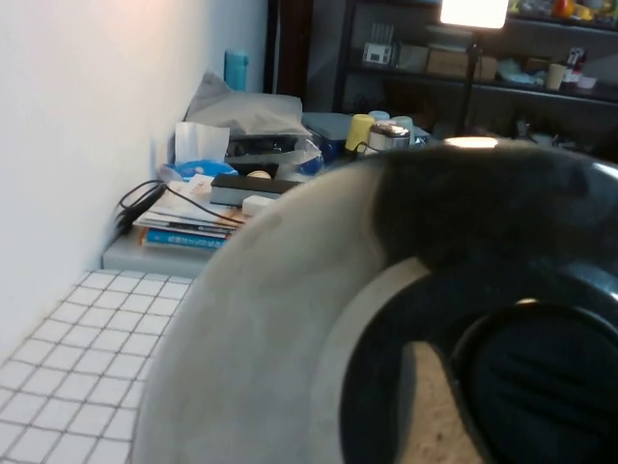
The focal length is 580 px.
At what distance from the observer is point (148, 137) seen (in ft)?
3.86

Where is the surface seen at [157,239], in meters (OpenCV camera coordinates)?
(-0.265, -0.001, 1.053)

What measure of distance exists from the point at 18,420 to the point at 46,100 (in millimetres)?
415

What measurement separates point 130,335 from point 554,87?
9.854ft

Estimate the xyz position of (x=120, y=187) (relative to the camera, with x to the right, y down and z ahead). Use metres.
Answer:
(-0.339, -0.097, 1.073)

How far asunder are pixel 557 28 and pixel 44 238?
316.0cm

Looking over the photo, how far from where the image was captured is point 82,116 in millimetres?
900

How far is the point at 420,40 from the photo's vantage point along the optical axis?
322.9 centimetres

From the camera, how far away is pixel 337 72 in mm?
3234

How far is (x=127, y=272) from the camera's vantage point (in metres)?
1.06

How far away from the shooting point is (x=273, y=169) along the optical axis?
1450 mm

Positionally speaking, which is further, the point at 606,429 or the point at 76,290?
the point at 76,290

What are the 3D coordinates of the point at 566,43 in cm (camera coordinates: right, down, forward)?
(143.1, -108.0, 322.2)

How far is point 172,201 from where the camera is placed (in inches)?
45.38

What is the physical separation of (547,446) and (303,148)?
1396mm

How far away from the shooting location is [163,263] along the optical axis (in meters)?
1.04

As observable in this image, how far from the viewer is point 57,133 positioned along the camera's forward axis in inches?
32.75

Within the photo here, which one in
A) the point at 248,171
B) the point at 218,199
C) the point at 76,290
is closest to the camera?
the point at 76,290

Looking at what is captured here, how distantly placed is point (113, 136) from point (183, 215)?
0.612 ft

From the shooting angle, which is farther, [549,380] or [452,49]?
[452,49]

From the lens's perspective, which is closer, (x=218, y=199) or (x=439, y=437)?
(x=439, y=437)

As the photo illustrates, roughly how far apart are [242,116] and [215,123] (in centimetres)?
8.6

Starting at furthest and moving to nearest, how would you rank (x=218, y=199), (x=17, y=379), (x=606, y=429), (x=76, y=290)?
1. (x=218, y=199)
2. (x=76, y=290)
3. (x=17, y=379)
4. (x=606, y=429)
